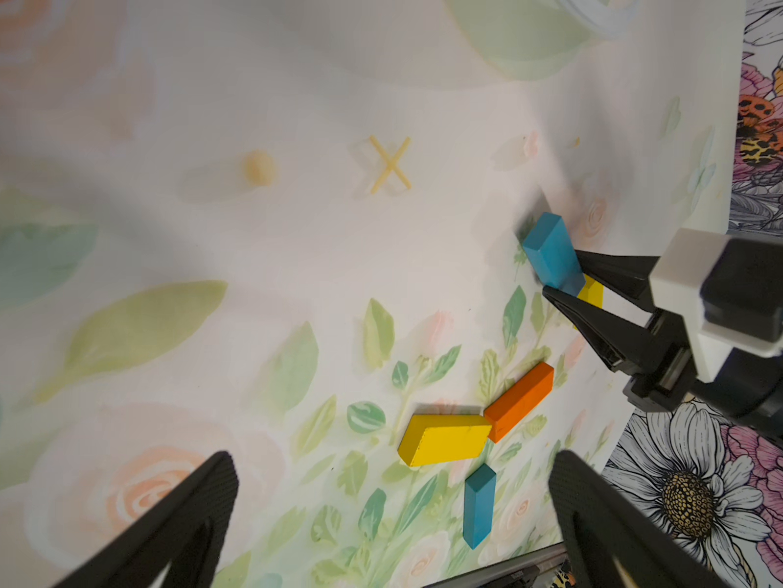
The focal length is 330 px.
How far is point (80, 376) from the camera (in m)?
0.113
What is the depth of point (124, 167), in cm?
10.3
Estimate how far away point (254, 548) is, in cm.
18.4
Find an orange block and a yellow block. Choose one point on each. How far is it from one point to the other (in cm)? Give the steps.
Orange block: pixel (513, 405), depth ≈ 28.9 cm
Yellow block: pixel (442, 437), depth ≈ 23.7 cm
Difference across the image ≈ 7.0 cm
Depth difference = 28.9 - 23.7 = 5.2 cm
Total distance = sqrt(difference across the image^2 + depth difference^2) = sqrt(7.0^2 + 5.2^2) = 8.7 cm
